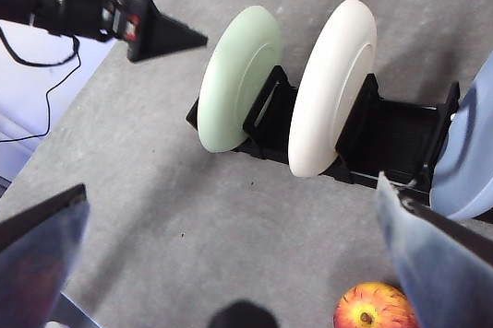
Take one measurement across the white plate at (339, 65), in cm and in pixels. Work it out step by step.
Real size ≈ 18.2 cm
Edge pixels: (295, 175), (364, 5)
Size in pixels = √((364 − 295)² + (175 − 5)²) = 183 px
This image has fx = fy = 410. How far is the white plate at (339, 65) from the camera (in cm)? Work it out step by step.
Distance from the camera = focal length × real size / size in pixels = 410 × 18.2 / 183 = 40.8 cm
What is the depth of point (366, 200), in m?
0.480
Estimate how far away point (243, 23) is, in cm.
46.9
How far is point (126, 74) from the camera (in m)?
0.897
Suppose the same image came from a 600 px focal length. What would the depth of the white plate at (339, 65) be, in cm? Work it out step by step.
Distance from the camera = focal length × real size / size in pixels = 600 × 18.2 / 183 = 59.7 cm
